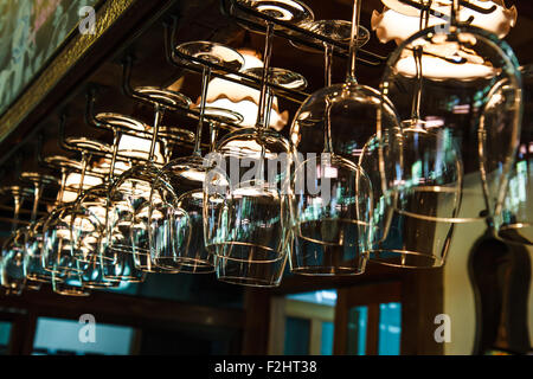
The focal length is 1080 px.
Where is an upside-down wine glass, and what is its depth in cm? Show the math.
Pixel: (190, 174)
Endpoints: (173, 267), (211, 42)
Span in pixels = √((211 − 173)² + (267 − 42)²) = 228 px
True span ≈ 19.4 cm
Distance = focal length × true span / span in pixels = 1080 × 19.4 / 228 = 91.9 cm
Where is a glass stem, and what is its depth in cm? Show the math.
Pixel: (265, 76)
Endpoints: (259, 128), (270, 23)
Span in pixels = √((270 − 259)² + (128 − 23)²) = 106 px
True span ≈ 8.7 cm
Distance = focal length × true span / span in pixels = 1080 × 8.7 / 106 = 88.6 cm
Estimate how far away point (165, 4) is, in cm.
102.2
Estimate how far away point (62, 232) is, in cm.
126.1
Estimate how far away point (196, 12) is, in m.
1.04
